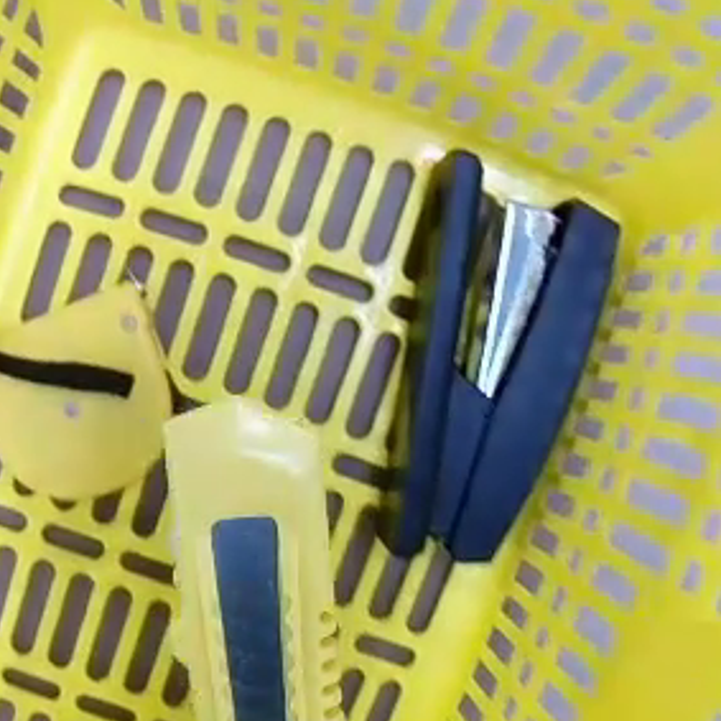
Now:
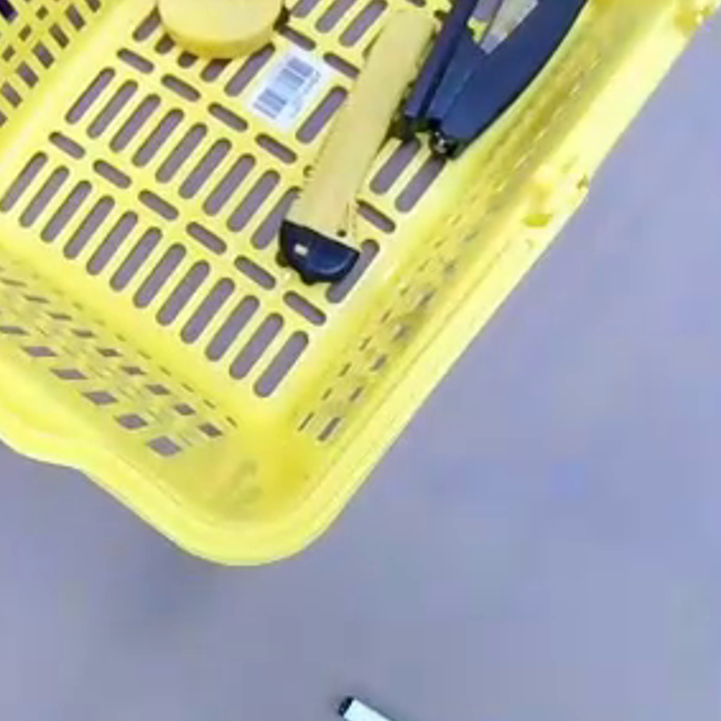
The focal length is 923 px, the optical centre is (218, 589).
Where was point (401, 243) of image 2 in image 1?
[429, 672]
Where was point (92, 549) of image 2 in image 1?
out of view
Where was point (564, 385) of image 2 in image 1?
out of view
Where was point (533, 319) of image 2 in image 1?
hidden
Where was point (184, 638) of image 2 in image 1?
out of view
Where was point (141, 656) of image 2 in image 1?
out of view
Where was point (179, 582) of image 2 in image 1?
out of view
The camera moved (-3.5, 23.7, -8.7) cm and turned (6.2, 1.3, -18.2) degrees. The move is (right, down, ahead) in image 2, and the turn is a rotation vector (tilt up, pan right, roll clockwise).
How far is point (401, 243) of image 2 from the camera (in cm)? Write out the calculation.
In image 1: (429, 672)
Lens distortion: too large to triangulate
Estimated depth ~ 39.0 cm
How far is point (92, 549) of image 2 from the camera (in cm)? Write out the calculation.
In image 1: out of view, so can't triangulate
Estimated depth ~ 42.9 cm
